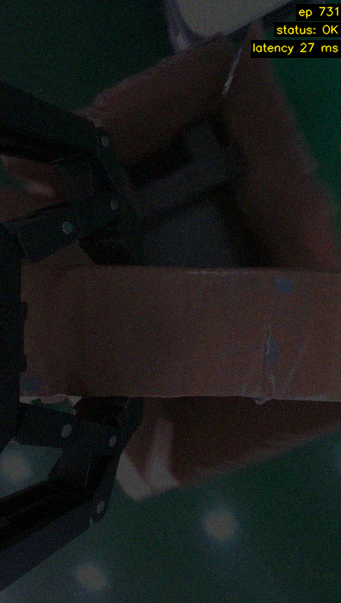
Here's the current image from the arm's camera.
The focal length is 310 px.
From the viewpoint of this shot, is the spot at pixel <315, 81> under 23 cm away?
no
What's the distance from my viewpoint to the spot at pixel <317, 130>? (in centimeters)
~46.5 cm
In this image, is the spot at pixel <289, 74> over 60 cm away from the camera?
no
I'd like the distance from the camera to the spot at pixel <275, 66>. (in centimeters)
~45.5 cm
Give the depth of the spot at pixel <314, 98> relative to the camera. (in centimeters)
~45.9 cm
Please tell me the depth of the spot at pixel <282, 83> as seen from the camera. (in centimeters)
~45.8 cm
